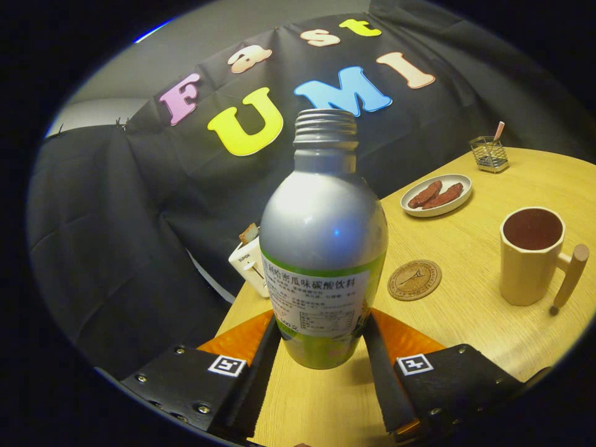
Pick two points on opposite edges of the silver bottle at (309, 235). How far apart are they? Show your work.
Real size ≈ 5.5 cm
Edges: (260, 226), (385, 251)
Apparent size = √((385 − 260)² + (251 − 226)²) = 127 px
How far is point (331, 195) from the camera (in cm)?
7.6
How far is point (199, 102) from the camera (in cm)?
61.8
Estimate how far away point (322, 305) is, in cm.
8.6
